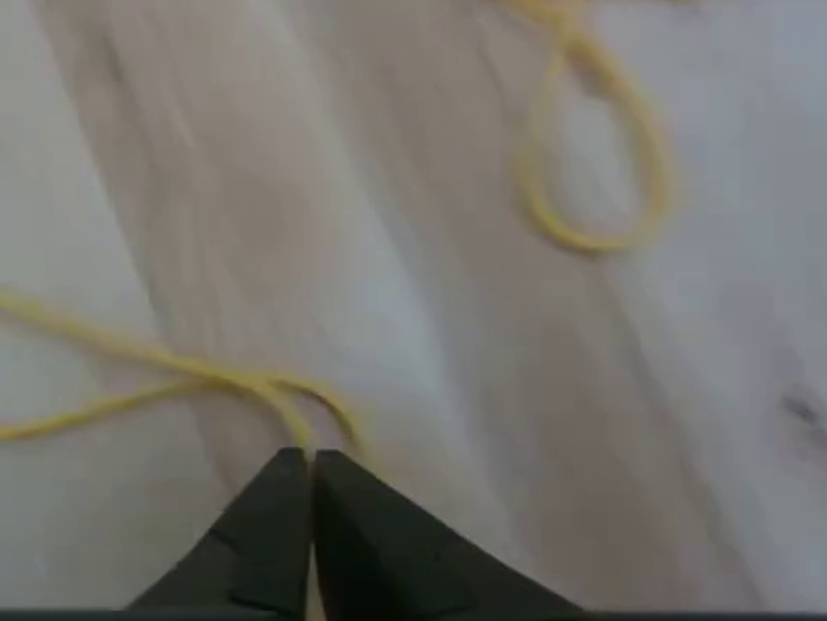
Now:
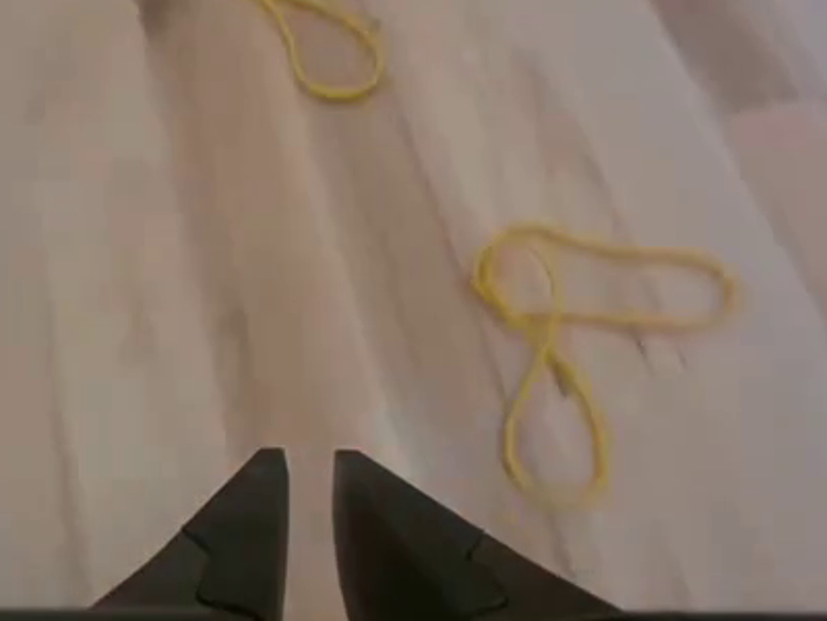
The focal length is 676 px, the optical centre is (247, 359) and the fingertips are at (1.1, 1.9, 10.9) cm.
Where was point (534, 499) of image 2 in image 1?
[569, 244]
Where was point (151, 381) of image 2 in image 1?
out of view
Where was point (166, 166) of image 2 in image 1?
out of view
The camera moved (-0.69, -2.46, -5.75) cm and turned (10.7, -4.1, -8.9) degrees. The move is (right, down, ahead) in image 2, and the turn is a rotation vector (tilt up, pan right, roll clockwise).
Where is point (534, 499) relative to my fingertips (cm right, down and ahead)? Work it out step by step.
In image 1: (569, 244)
Lens distortion: small
Without the rotation = (569, 244) rotated by (-10.7, 4.1, 8.9) degrees = (632, 425)
Shift in x = 632 − 534 = 98 px
Pixels from centre = 632 − 247 = 385 px
Depth = (focal length × move right − pixels from centre × move ahead) / shift = (676 × (-0.69) − 385 × (-5.75)) / 98 = (-466.44 − (-2213.75)) / 98 = 1747.31 / 98 = 17.8 cm
Right of the camera = (x − centre x) × depth / focal length = (534 − 247) × 17.8 / 676 = 7.6 cm
Down from the camera = (y − centre y) × depth / focal length = (499 − 359) × 17.8 / 676 = 3.7 cm
From the fingertips = (right, down, depth) − fingertips = (7.6, 3.7, 17.8) − (1.1, 1.9, 10.9) = (6.5, 1.8, 6.9) cm
Between the fingers? no
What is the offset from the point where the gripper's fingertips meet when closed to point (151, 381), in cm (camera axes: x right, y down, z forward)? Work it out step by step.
In image 1: out of view, so can't triangulate
Estimated depth ≈ 19.0 cm
Right of the camera = (x − centre x) × depth / focal length = (151 − 247) × 19.0 / 676 = -2.7 cm
Down from the camera = (y − centre y) × depth / focal length = (381 − 359) × 19.0 / 676 = 0.6 cm
From the fingertips = (right, down, depth) − fingertips = (-2.7, 0.6, 19.0) − (1.1, 1.9, 10.9) = (-3.8, -1.3, 8.1) cm
Between the fingers? no
